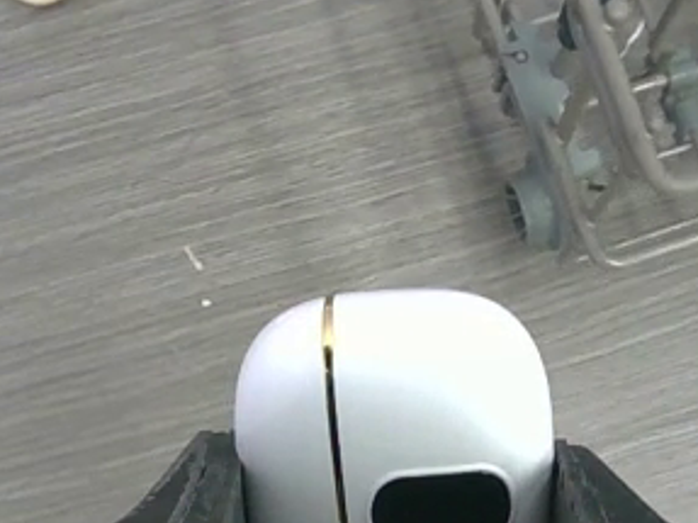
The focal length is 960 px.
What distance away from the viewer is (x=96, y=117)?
372 millimetres

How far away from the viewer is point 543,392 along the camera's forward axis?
0.126 m

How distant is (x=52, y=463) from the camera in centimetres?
34.5

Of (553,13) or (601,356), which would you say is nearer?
(601,356)

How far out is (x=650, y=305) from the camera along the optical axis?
34.4cm

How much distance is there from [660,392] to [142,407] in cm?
18.8

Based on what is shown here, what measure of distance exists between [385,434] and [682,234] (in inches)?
10.14

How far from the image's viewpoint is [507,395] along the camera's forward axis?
0.123 metres

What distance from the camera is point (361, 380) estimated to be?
0.402 feet

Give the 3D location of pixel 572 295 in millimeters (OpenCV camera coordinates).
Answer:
(82, 13, 347)

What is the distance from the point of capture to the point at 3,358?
35.4cm

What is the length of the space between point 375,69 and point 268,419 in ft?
0.861

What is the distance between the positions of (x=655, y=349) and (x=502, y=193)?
81 mm

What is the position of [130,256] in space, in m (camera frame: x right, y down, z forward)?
(-0.080, -0.001, 0.360)

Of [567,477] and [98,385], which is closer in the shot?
[567,477]

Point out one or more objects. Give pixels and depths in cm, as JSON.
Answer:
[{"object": "charging case", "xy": [400, 422], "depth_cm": 12.2}]

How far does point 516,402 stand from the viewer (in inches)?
4.85

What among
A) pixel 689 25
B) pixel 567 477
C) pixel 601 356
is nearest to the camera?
pixel 567 477
